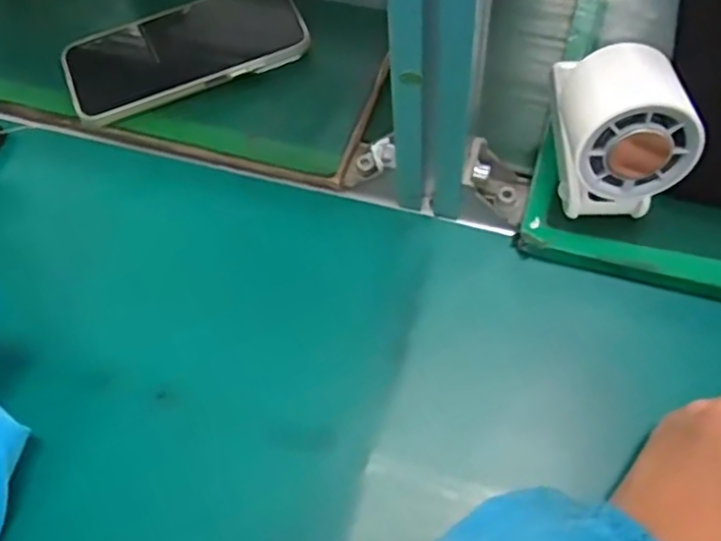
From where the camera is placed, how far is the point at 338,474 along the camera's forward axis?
386mm

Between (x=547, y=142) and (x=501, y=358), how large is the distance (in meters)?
0.137

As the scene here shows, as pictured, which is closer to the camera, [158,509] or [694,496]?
[694,496]

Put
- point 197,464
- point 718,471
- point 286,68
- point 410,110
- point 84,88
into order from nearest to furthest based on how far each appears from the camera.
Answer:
point 718,471 → point 410,110 → point 197,464 → point 286,68 → point 84,88

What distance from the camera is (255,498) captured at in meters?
0.381

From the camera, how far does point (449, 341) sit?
0.407m

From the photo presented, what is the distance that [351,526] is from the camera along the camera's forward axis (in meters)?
0.375

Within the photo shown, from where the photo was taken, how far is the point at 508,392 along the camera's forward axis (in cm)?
40.2

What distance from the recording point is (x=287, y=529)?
0.374 meters

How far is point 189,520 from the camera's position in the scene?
1.220 feet

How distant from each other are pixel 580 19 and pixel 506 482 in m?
0.314

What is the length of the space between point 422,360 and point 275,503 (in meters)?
0.116

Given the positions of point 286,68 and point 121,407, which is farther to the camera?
point 286,68

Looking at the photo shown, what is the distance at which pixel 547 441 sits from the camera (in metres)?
0.401

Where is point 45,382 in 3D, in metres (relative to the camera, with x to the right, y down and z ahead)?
(-0.179, 0.064, 0.395)

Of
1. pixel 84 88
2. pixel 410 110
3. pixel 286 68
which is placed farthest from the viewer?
pixel 84 88

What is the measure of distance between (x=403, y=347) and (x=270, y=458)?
101 millimetres

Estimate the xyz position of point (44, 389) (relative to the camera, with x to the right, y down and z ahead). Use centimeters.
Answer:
(-17.9, 6.8, 39.3)

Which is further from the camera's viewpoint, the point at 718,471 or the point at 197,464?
the point at 197,464

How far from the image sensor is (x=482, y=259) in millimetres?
411

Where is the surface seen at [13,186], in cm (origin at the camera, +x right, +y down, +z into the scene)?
(-22.6, -5.5, 45.4)

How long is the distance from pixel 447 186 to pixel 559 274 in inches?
3.41

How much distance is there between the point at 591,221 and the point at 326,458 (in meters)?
0.208
